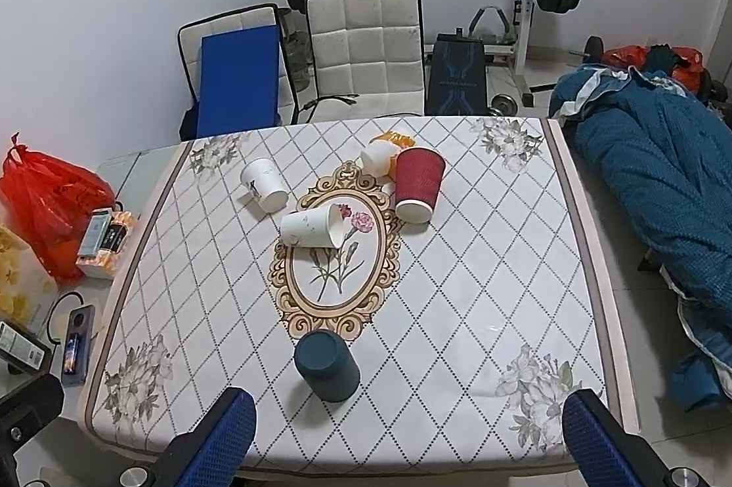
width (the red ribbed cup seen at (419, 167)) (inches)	3
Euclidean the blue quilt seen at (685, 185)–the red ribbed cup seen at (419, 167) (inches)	43
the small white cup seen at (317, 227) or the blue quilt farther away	blue quilt
